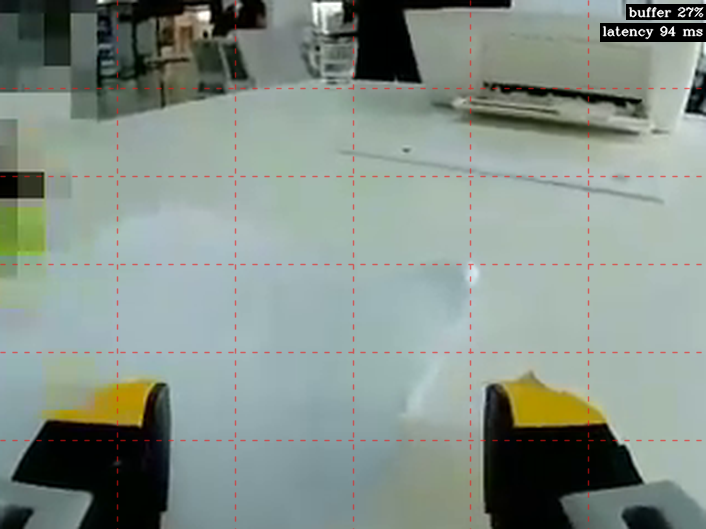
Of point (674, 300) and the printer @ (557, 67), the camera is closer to point (674, 300).
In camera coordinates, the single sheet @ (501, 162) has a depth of 387 millimeters.
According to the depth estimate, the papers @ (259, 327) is 177 millimeters from the camera.
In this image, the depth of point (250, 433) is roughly 128 millimeters.
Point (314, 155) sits 418 millimeters from the camera.
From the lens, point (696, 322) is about 163 millimeters away.
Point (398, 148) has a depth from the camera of 439 millimeters.
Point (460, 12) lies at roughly 557 millimeters from the camera.
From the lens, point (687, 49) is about 421 millimeters away.
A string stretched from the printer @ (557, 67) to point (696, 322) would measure 514 millimeters.
